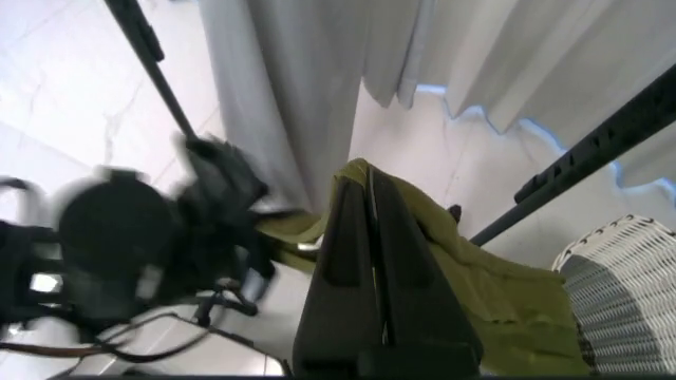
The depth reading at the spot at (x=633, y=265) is 636 millimeters.
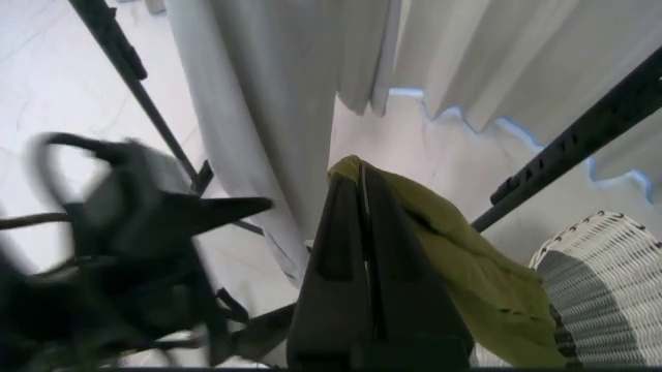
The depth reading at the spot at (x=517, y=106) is 1137 millimeters.
